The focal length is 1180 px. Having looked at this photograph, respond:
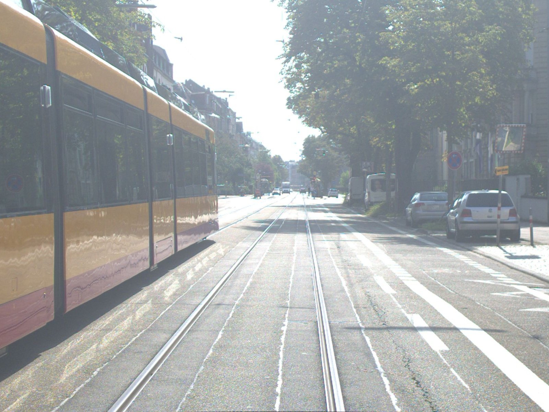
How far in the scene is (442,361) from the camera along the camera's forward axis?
10058 millimetres

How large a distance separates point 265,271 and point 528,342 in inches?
346

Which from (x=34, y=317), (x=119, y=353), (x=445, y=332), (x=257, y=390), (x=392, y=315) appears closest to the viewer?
(x=257, y=390)

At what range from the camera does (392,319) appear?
1332 cm

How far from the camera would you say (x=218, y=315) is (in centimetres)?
1348

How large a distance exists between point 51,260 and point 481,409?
4.00 metres

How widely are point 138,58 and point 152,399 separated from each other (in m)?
50.0

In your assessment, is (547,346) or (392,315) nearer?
(547,346)

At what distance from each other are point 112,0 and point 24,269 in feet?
118

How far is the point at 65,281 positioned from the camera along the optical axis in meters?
10.7

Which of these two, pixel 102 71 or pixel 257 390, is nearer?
pixel 257 390

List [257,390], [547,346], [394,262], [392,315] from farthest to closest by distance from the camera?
[394,262]
[392,315]
[547,346]
[257,390]

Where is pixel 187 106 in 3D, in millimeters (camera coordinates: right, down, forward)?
(-1625, -1847, 21901)

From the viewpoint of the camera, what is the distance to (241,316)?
528 inches

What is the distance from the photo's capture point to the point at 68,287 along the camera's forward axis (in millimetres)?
10777

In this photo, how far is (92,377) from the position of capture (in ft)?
30.0

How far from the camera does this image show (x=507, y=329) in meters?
12.7

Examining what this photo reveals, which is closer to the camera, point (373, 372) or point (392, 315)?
point (373, 372)

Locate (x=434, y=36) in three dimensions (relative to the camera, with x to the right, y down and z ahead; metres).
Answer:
(5.35, -5.64, 39.43)

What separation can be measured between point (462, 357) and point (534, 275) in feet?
38.5

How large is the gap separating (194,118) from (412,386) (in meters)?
14.6

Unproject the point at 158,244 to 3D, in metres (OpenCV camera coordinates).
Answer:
(-1.66, 0.54, 16.79)

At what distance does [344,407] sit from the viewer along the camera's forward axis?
8.14 meters
